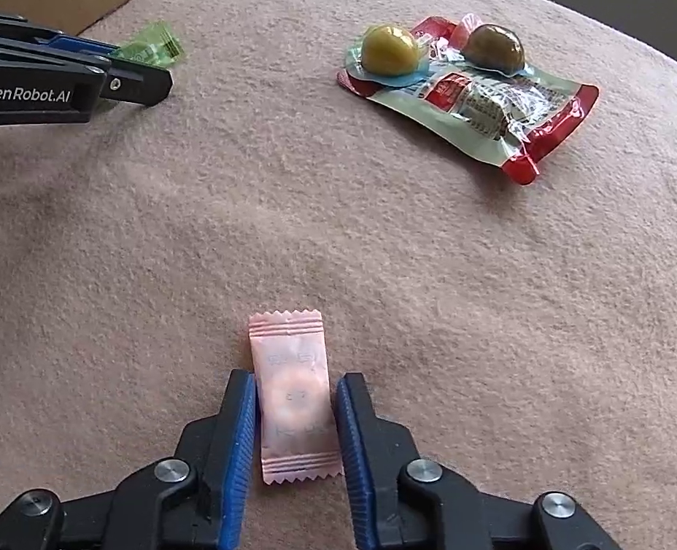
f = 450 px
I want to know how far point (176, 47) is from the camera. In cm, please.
Estimated at 19.6 centimeters.
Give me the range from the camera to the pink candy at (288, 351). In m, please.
Roughly 0.122 meters.
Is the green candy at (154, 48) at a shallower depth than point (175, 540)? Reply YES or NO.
NO
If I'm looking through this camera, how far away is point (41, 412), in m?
I'd estimate 0.119 meters.
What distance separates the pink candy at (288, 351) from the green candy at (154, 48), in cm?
~17.0 centimeters
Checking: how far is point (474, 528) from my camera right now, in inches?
2.4 inches from the camera.
